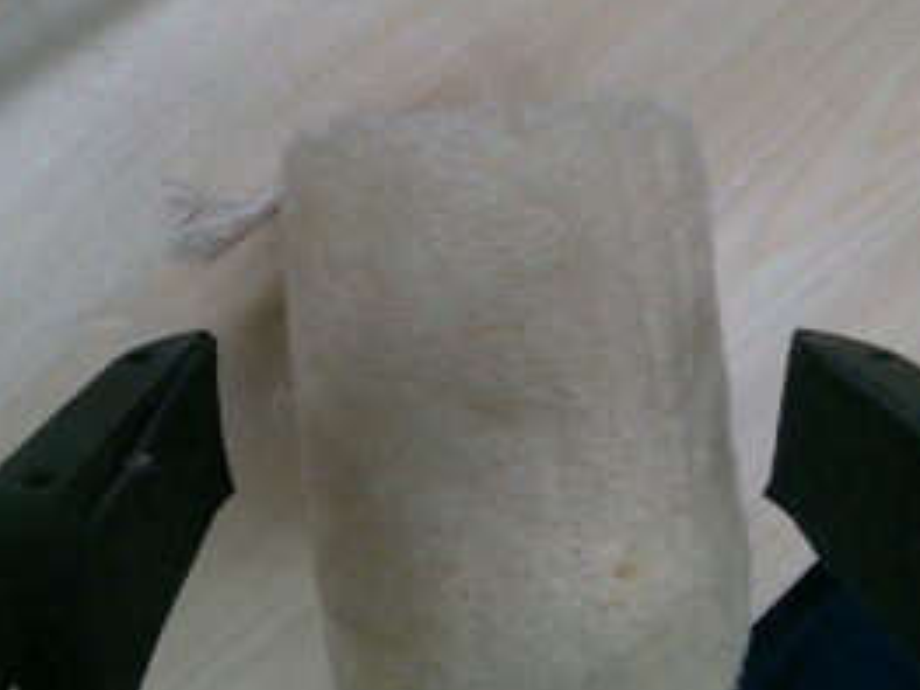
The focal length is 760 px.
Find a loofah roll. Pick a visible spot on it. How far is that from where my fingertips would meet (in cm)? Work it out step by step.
Where the fingertips would meet: at (495, 369), depth: about 11.2 cm
Loofah roll: at (515, 432), depth: about 8.4 cm
Forward = object depth - fingertip depth = 8.4 - 11.2 = -2.8 cm
Right of the fingertips: about 0.0 cm
Down from the fingertips: about 0.5 cm
Straight-line distance = sqrt(forward^2 + right^2 + down^2) = sqrt((-2.8)^2 + 0.0^2 + 0.5^2) = 2.8 cm
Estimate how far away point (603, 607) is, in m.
0.09
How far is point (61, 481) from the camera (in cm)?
6.4
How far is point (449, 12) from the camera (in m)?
0.13
